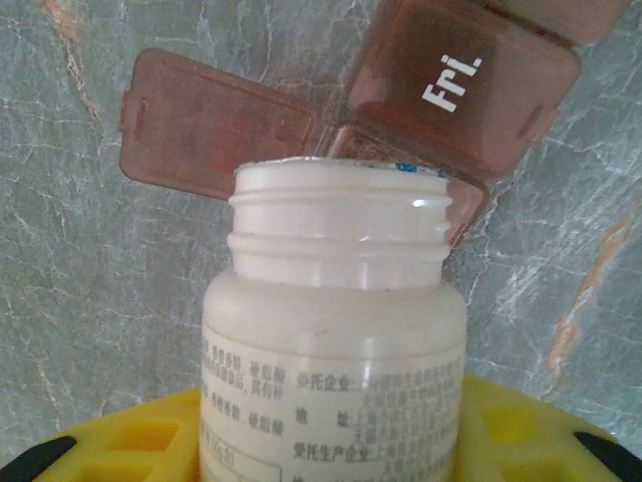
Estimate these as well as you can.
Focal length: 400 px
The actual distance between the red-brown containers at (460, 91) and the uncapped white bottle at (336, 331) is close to 55 millimetres.
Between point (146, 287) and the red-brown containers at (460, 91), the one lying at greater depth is point (146, 287).
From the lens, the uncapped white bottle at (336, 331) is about 53 millimetres away.
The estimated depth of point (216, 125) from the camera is 83 millimetres.
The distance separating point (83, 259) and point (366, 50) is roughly 132 millimetres.
